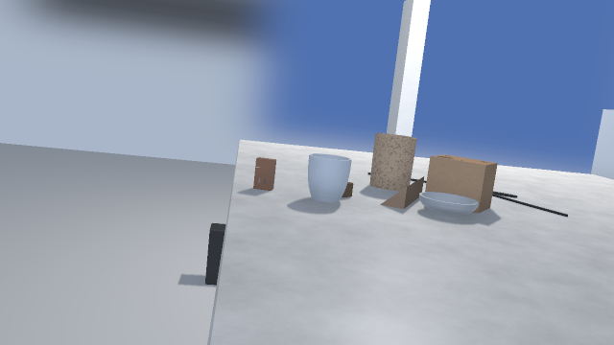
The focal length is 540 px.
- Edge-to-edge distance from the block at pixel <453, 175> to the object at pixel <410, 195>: 1.4 cm
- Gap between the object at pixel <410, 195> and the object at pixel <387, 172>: 0.7 cm
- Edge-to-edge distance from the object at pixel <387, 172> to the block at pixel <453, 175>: 6.1 cm
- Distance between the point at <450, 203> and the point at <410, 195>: 8.7 cm
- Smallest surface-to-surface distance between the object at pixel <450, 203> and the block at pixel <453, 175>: 0.8 cm
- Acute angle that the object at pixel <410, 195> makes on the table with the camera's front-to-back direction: 21°
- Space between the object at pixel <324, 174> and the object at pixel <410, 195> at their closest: 6.1 cm
